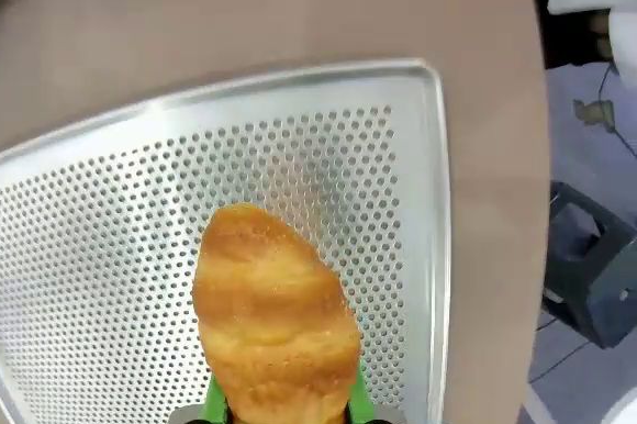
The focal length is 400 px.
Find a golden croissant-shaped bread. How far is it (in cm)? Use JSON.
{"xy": [277, 324], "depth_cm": 11.0}
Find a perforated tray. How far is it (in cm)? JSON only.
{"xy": [69, 233], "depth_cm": 25.3}
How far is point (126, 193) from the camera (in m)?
0.239
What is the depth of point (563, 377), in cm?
133.3
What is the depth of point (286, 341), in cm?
11.0
